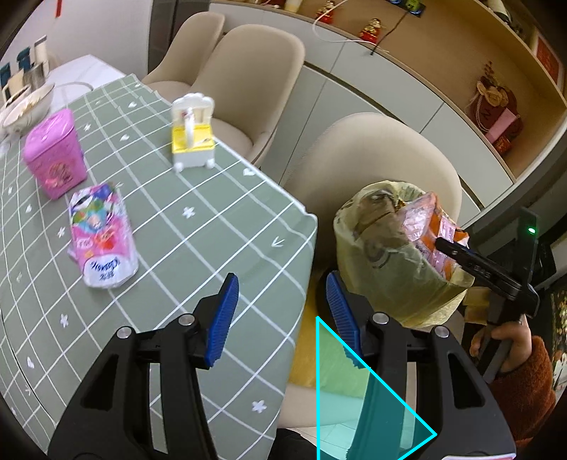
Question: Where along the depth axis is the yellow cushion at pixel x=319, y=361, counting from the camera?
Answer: 15.2 inches.

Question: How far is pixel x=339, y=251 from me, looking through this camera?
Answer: 12.4 inches.

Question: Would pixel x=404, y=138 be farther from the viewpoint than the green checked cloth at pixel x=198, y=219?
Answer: Yes.

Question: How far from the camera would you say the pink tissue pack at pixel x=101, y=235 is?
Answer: 6.3 inches.

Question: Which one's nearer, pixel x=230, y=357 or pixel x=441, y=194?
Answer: Pixel x=230, y=357.

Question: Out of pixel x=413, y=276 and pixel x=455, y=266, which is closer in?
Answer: Pixel x=413, y=276.

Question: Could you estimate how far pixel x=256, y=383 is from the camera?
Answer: 6.4 inches.

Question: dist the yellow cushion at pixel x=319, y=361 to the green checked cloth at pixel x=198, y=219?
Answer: 14.5 inches.

